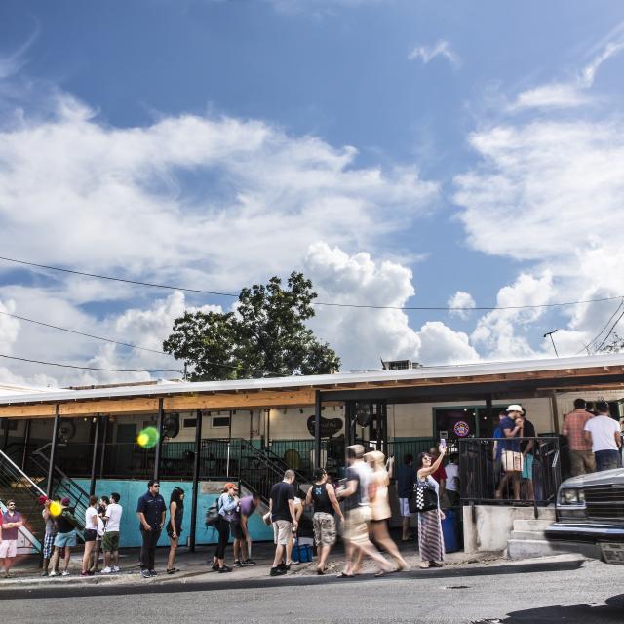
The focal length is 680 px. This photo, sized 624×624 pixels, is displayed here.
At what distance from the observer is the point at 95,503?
1345 cm

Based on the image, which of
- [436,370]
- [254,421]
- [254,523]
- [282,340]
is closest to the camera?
[436,370]

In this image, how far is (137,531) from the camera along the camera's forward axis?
17562 millimetres

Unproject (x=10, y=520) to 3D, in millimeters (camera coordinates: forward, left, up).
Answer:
(14531, 6447, -4447)

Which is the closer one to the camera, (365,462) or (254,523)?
(365,462)

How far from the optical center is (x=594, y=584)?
23.8 ft

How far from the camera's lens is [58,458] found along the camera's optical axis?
22938 millimetres

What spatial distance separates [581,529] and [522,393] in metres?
11.0

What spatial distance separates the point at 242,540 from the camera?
12.6m

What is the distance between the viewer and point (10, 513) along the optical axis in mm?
14664

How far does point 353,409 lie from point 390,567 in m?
6.68

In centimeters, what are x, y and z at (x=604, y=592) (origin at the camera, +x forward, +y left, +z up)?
(682, -293, -281)

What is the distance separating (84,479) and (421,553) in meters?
12.6

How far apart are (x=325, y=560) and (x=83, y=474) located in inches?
581

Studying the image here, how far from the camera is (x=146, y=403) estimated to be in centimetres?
1705

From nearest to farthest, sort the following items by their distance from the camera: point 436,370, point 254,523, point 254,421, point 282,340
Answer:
point 436,370, point 254,523, point 254,421, point 282,340

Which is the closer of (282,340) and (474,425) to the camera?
(474,425)

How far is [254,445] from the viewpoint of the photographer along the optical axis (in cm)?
2072

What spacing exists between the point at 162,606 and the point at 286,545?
3365mm

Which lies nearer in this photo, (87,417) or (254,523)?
(254,523)

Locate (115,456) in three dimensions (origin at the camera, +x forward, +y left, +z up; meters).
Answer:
(24.00, 6.93, -5.11)

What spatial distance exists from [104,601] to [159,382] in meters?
13.5

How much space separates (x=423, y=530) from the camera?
9.95 m
